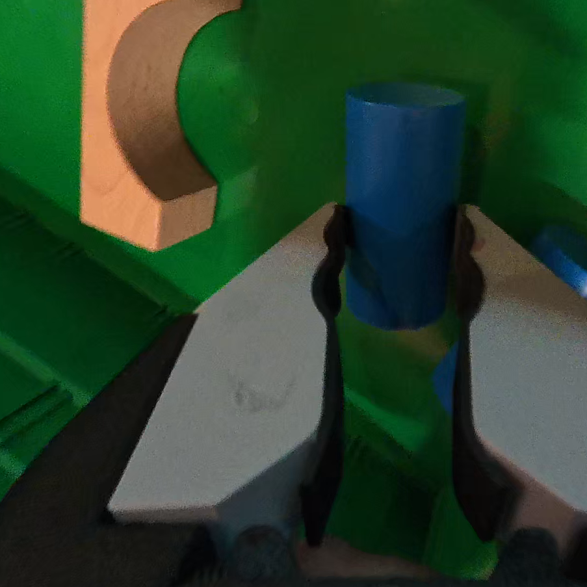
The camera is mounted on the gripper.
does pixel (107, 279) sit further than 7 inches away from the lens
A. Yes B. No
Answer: A
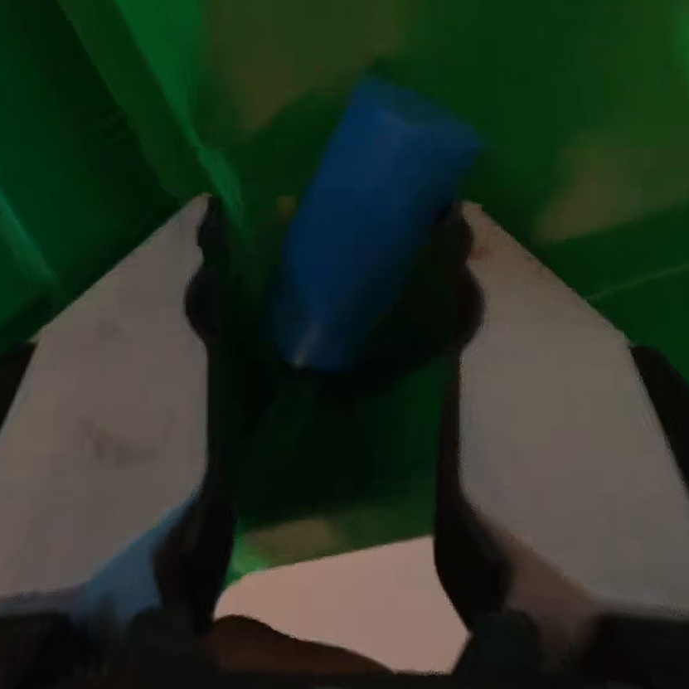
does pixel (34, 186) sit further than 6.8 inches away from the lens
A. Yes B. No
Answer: B
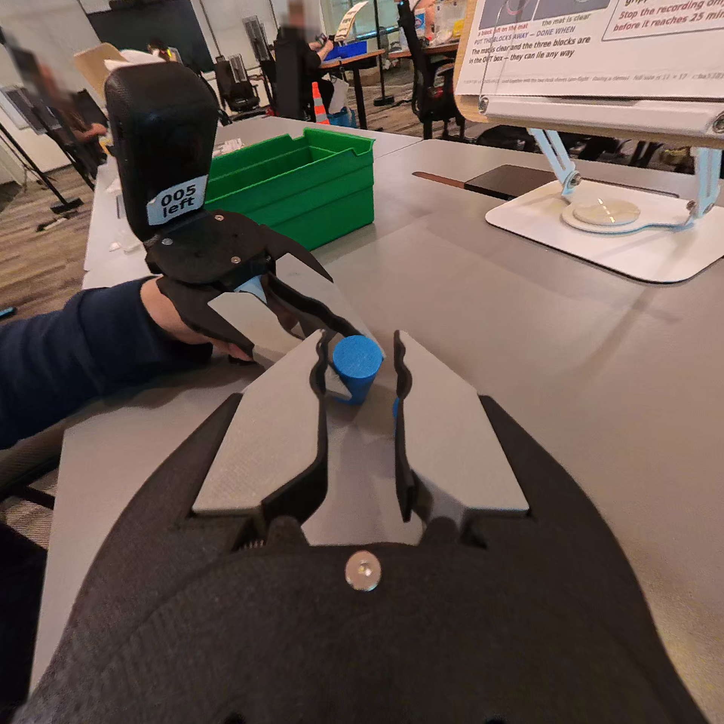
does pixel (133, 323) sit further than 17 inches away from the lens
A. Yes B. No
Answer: B
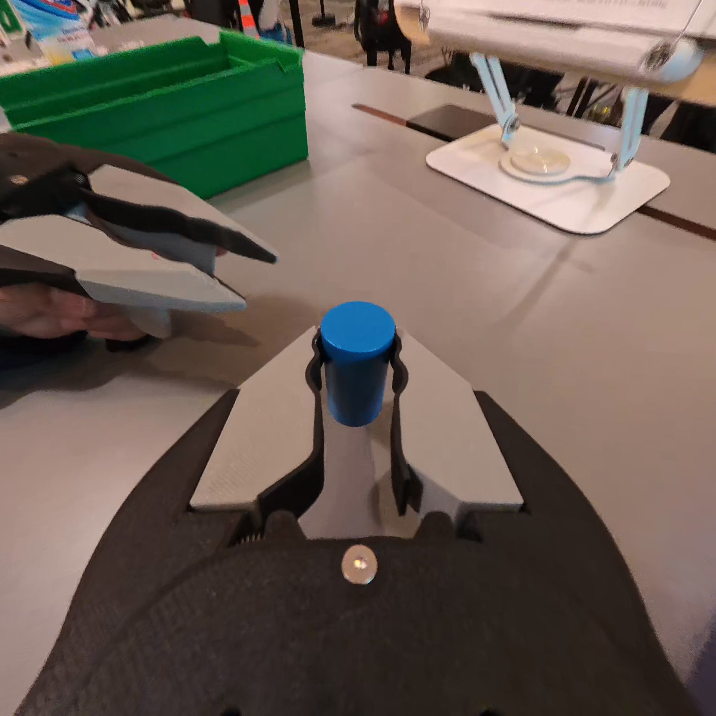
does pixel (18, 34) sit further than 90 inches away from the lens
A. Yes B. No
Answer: B
